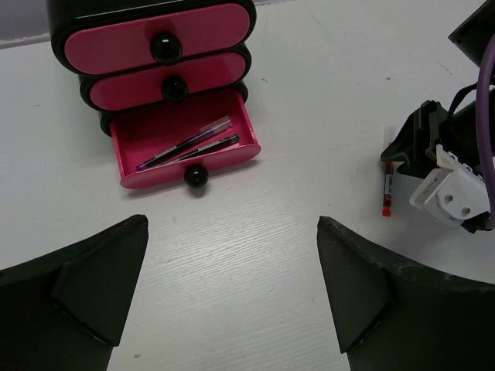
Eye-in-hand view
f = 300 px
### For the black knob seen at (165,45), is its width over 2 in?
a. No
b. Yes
a

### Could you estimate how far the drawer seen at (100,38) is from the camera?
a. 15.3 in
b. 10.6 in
b

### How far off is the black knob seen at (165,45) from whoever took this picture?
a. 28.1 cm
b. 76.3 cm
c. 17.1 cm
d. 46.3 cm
a

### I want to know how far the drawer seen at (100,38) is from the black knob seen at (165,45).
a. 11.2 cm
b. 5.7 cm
b

